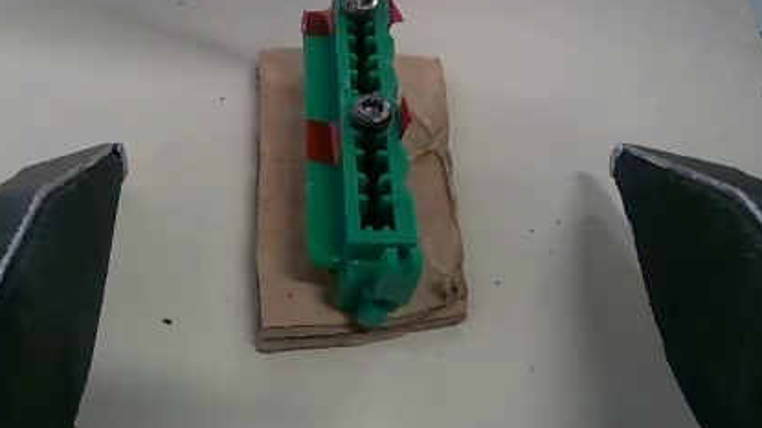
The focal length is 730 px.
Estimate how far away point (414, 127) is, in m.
0.11
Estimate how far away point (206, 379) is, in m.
0.09
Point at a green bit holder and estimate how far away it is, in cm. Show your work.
Location: (360, 214)
Endpoints: (307, 163), (406, 154)
Apparent size = √((406 - 307)² + (163 - 154)²) = 99 px
Physical size ≈ 1.3 cm
Depth = focal length · physical size / apparent size = 730 · 1.3 / 99 = 9.6 cm
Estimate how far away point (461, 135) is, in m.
0.11
